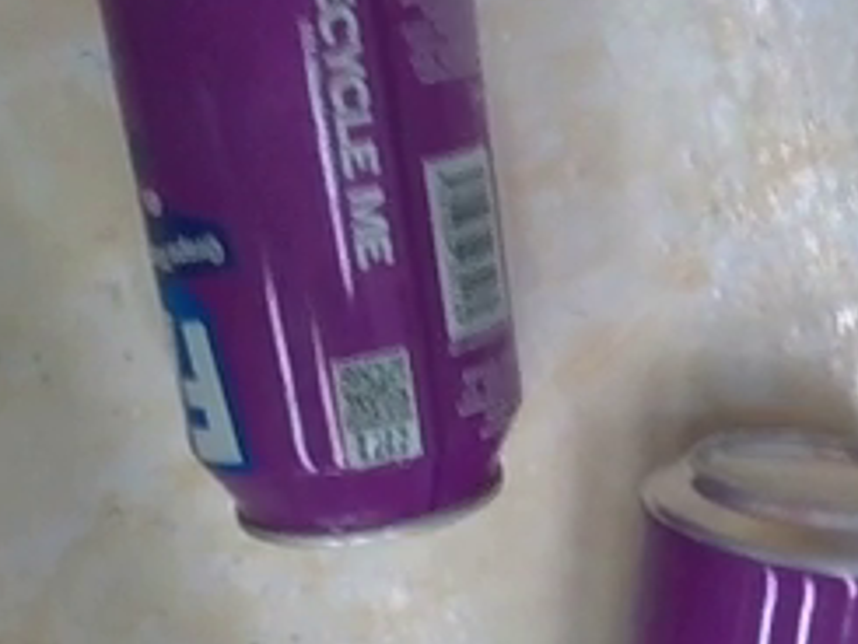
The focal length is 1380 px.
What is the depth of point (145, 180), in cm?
23.6
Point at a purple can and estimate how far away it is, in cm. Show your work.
Pixel: (316, 201)
Edges: (144, 221), (493, 160)
Span in pixels = √((493 - 144)² + (221 - 160)²) = 354 px
Real span ≈ 6.1 cm
Depth = focal length · real span / span in pixels = 1380 · 6.1 / 354 = 23.8 cm
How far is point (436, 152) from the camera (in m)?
0.228
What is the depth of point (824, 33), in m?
0.272
